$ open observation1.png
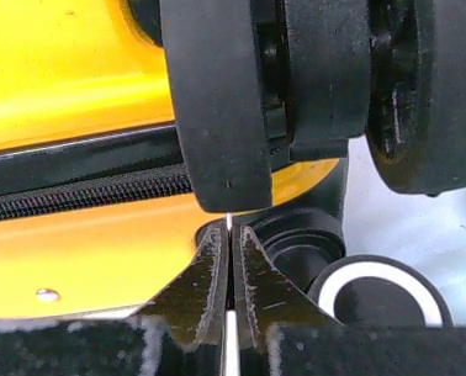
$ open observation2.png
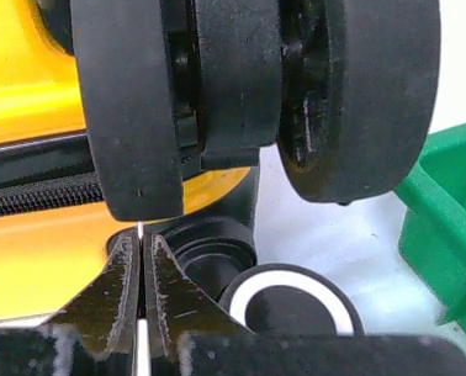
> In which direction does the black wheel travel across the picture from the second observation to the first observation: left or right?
Right
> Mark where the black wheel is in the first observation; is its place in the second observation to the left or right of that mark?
Left
